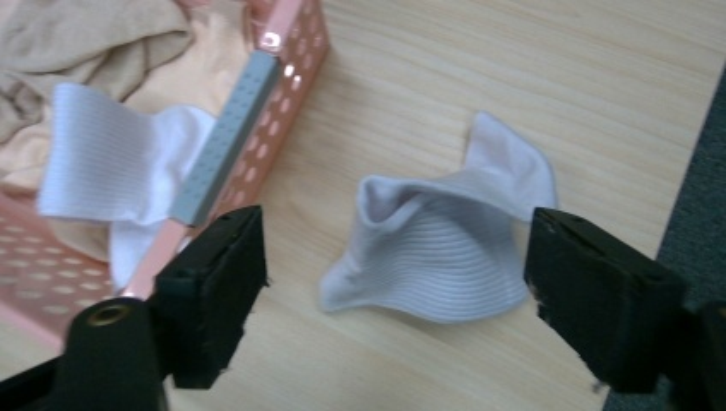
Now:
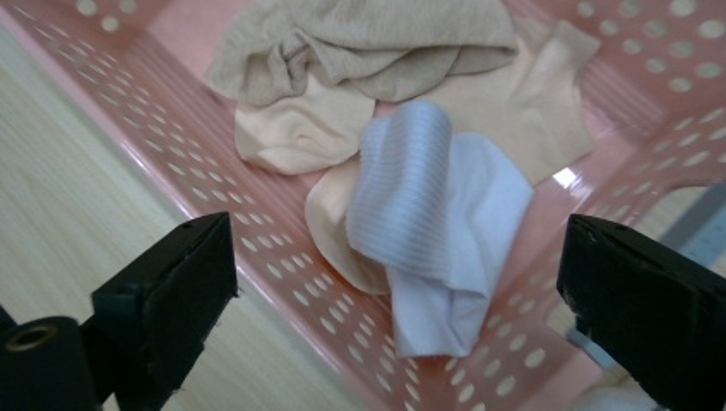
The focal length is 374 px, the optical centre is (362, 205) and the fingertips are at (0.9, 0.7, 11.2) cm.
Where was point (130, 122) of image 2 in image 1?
out of view
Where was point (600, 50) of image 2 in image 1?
[249, 8]
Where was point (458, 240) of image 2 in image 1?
[155, 187]
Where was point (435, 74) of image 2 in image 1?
[134, 70]
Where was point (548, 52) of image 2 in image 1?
[212, 23]
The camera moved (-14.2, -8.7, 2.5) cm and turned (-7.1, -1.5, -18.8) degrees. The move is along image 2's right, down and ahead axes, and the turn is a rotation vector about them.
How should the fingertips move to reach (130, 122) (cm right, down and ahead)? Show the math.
Match in image 1: out of view, so can't triangulate
Depth by eye ≈ 16.0 cm
Right of the camera = (x - centre x) · depth / focal length = (130 - 362) · 16.0 / 374 = -9.9 cm
Down from the camera = (y - centre y) · depth / focal length = (122 - 205) · 16.0 / 374 = -3.6 cm
Offset = (right, down, depth) - fingertips = (-9.9, -3.6, 16.0) - (0.9, 0.7, 11.2) = (-10.8, -4.3, 4.8) cm
Is that point where the fingertips would close? no
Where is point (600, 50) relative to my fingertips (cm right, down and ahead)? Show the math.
Match in image 1: (249, 8)
Lens distortion: small
With the camera's turn undone = (249, 8) rotated by (7.1, 1.5, 18.8) degrees = (333, -81)
Parallax in x = 333 - 600 = -267 px
Pixels from centre = 333 - 362 = -29 px
Depth = (focal length · move right - pixels from centre · move ahead) / parallax = (374 · (-14.2) - (-29) · 2.5) / (-267) = (-5310.8 - (-72.5)) / (-267) = -5238.3 / (-267) = 19.6 cm
Right of the camera = (x - centre x) · depth / focal length = (600 - 362) · 19.6 / 374 = 12.5 cm
Down from the camera = (y - centre y) · depth / focal length = (50 - 205) · 19.6 / 374 = -8.1 cm
Offset = (right, down, depth) - fingertips = (12.5, -8.1, 19.6) - (0.9, 0.7, 11.2) = (11.6, -8.8, 8.4) cm
Is that point where the fingertips would close? no
